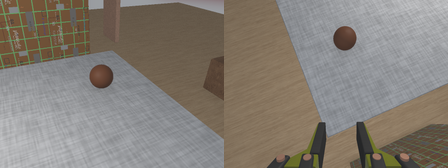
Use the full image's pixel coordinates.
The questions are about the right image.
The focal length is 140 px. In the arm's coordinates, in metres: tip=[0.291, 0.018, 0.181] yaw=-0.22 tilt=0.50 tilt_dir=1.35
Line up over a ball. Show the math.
Ball: pixel (344, 38)
Spot straight below the gripper: (340, 125)
Offset right in the picture ≈ 0.015 m
Offset up in the picture ≈ 0.222 m
Picture right, in the arm's axes = (cos(yaw), sin(yaw)) = (cos(-0.22), sin(-0.22)) = (0.976, -0.218)
Picture up, in the arm's axes = (-sin(yaw), cos(yaw)) = (0.218, 0.976)
Move = offset right * picture right + offset up * picture up = 0.015 * (0.976, -0.218) + 0.222 * (0.218, 0.976) = (0.063, 0.213) m
Goal = tip + move = (0.291, 0.018) + (0.063, 0.213) = (0.354, 0.231) m
Distance to move = sqrt(0.063^2 + 0.213^2) = 0.222 m
Already lined up (within 0.02 m)? 0.222 >= 0.02, so no
